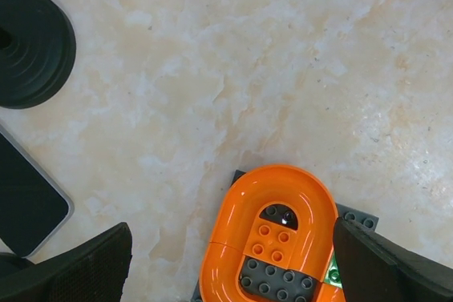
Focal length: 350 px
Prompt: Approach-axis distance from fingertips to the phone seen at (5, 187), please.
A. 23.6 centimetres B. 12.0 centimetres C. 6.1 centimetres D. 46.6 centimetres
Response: B.

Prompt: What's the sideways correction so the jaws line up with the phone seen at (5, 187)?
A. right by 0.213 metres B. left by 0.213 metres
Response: B.

